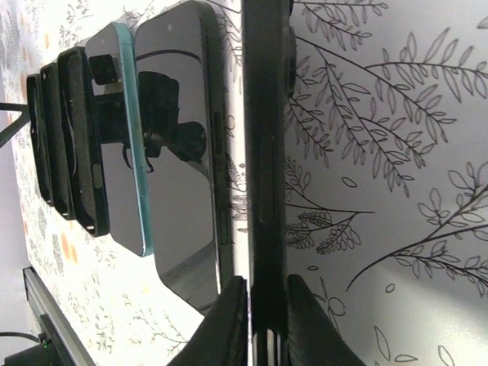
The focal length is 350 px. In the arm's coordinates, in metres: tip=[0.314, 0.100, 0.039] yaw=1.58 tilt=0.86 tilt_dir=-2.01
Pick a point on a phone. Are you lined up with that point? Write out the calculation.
Phone: at (109, 45)
Going straight down, the gripper lands at: (341, 266)
Offset right in the image ≈ -0.159 m
Offset up in the image ≈ 0.099 m
Image right, in the arm's axes = (cos(yaw), sin(yaw)) = (cos(1.58), sin(1.58)) = (-0.009, 1.000)
Image up, in the arm's axes = (-sin(yaw), cos(yaw)) = (-1.000, -0.009)
Move = offset right × image right + offset up × image up = -0.159 × (-0.009, 1.000) + 0.099 × (-1.000, -0.009) = (-0.098, -0.160) m
Goal = tip + move = (0.314, 0.100) + (-0.098, -0.160) = (0.216, -0.060) m
Distance to move = √((-0.098)² + (-0.160)²) = 0.188 m
Lined up (within 0.02 m)? 0.188 ≥ 0.02, so no
